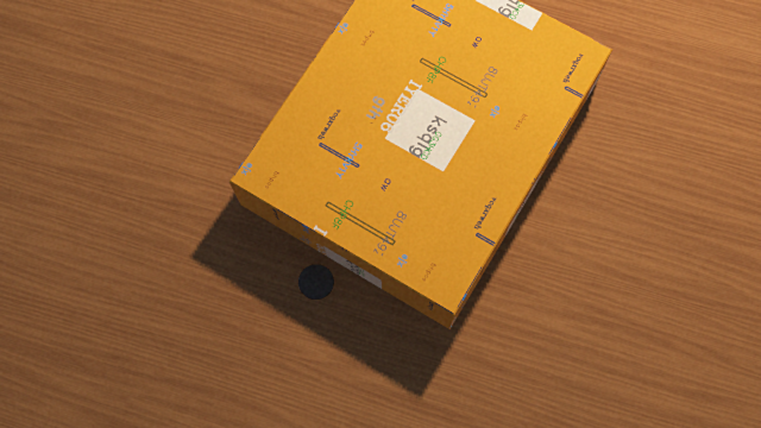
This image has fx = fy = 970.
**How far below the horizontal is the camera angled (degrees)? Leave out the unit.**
73

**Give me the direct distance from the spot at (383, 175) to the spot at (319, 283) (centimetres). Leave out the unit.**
7

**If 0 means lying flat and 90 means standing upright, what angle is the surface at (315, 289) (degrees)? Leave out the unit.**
0

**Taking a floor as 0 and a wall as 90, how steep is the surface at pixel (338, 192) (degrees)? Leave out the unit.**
0

